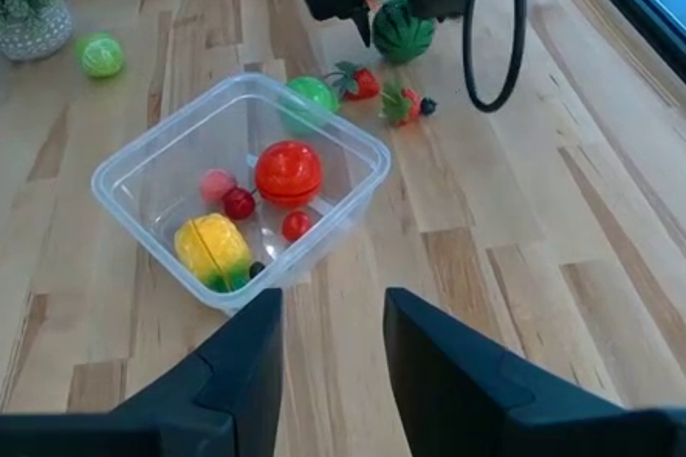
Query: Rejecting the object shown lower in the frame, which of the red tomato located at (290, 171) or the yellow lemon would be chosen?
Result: the red tomato
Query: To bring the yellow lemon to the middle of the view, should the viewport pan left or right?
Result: left
